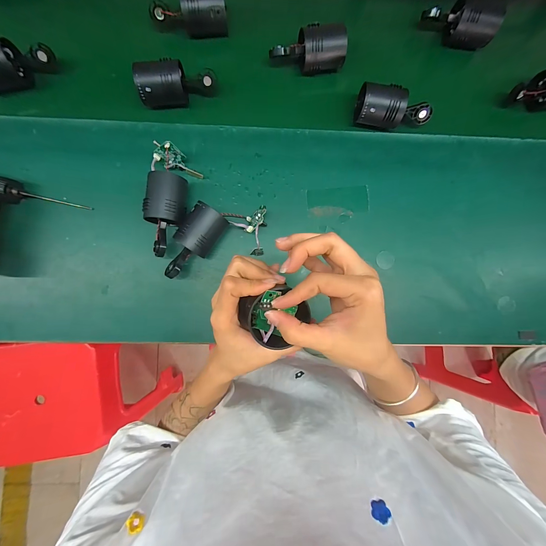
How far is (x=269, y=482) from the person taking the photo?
21.3 cm

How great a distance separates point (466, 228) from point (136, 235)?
0.540 m

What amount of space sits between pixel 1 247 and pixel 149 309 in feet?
0.817

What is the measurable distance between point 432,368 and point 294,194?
1.038m

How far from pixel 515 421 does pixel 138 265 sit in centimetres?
164.6

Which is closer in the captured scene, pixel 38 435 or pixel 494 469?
pixel 494 469

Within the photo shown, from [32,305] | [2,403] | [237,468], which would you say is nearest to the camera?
[237,468]

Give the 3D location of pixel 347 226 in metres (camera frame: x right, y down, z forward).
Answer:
(0.121, -0.076, 0.425)

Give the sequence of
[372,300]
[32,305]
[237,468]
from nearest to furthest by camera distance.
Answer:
[372,300]
[237,468]
[32,305]

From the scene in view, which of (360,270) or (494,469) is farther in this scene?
(494,469)

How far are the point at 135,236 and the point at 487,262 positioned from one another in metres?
0.575

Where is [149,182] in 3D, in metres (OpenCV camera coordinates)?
(-0.175, -0.129, 0.371)

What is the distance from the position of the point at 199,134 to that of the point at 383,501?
0.502m

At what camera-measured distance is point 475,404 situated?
1254mm

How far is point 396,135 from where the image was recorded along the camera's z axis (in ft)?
1.406

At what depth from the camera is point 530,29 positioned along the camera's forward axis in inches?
28.63

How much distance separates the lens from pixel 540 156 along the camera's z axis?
1.443ft

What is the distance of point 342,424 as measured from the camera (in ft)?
0.833

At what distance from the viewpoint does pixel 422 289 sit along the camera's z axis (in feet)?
1.402

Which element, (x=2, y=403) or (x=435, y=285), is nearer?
(x=435, y=285)

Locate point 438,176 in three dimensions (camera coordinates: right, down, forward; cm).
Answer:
(27.4, -16.1, 43.4)

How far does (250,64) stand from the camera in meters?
0.501

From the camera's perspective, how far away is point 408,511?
0.609ft
